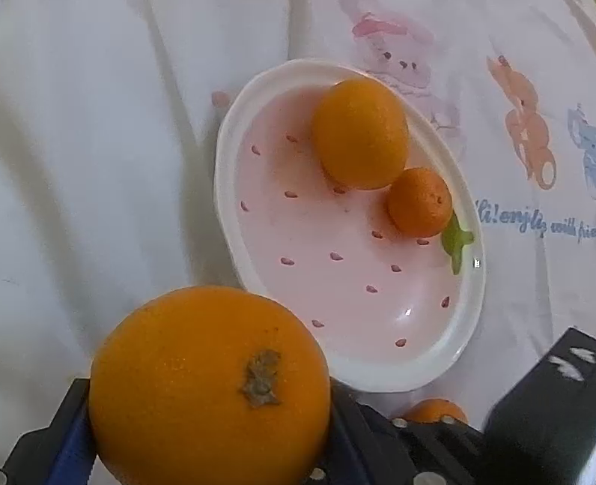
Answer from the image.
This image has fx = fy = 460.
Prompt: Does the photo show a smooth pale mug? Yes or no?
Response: No.

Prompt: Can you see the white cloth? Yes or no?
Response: Yes.

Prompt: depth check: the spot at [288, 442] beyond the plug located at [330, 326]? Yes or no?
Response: I don't see a plug.

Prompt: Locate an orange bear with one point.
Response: [525, 118]

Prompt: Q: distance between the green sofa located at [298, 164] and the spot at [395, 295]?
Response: I can't find the green sofa in this picture.

